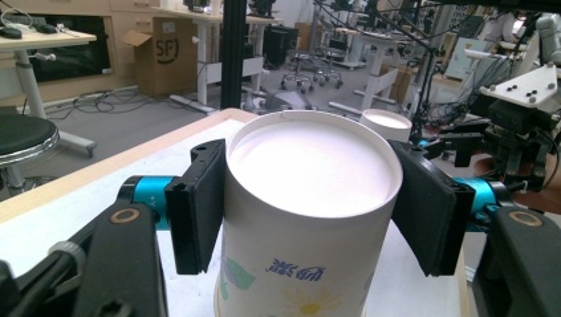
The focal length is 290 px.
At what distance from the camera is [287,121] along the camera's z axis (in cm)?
10.2

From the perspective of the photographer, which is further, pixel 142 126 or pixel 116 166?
pixel 142 126

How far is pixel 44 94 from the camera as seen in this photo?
6.693 feet

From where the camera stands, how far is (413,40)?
1441 mm

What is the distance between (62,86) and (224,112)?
6.659 feet

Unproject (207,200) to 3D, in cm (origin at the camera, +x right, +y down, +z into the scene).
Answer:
(-2.0, 1.2, 8.0)

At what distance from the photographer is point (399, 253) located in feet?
1.241

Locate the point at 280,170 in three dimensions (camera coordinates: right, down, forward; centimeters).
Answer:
(0.0, 0.4, 8.6)

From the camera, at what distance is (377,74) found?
260.4cm

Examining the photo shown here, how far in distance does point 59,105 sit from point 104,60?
533mm

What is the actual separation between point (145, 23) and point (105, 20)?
1.132ft

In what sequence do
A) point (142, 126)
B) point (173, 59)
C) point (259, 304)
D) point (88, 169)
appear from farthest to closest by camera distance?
point (173, 59), point (142, 126), point (88, 169), point (259, 304)

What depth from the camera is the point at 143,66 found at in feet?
7.714

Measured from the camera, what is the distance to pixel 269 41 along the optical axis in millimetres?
3606

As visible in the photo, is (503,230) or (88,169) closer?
(503,230)

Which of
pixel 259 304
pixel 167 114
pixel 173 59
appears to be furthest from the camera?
pixel 173 59

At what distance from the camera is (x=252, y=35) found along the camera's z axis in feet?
9.021

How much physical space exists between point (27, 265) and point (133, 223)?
0.336 metres

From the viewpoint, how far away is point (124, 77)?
8.206 ft

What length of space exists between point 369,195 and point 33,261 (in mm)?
370

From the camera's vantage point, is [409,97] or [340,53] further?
[340,53]

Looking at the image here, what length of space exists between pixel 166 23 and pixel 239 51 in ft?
3.984

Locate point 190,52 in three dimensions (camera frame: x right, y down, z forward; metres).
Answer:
(-0.784, -0.923, 2.477)
